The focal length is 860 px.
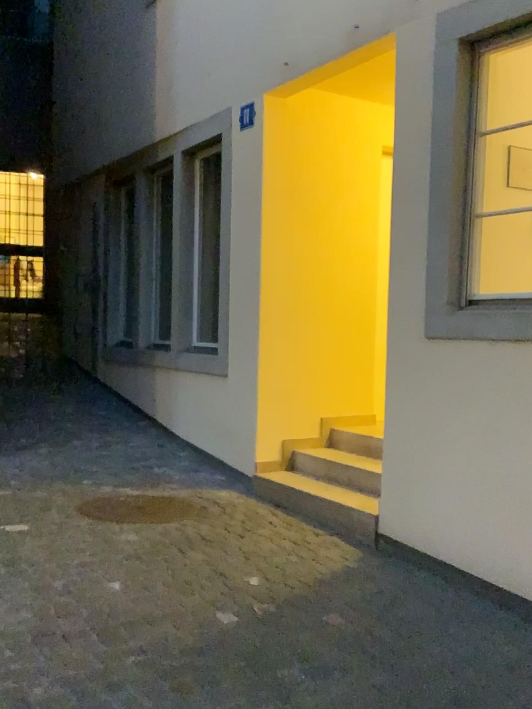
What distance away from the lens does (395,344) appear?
4290mm

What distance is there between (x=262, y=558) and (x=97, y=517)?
1012 millimetres

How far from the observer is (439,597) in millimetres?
3732

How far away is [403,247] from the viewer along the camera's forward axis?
13.7 ft

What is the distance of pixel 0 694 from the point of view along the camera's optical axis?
2679mm

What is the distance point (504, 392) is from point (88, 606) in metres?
1.96

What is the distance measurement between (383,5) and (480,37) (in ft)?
2.50

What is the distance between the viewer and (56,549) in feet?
13.2

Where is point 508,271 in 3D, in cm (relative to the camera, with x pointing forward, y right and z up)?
(438, 125, 43)

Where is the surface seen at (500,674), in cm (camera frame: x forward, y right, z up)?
(304, 84, -115)

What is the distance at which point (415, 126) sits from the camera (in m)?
4.16

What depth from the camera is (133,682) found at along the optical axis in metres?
2.82

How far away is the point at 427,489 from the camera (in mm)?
4155

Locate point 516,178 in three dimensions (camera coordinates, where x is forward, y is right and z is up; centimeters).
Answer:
(453, 133, 94)

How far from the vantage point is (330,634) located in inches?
130

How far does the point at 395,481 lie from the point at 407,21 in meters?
2.32
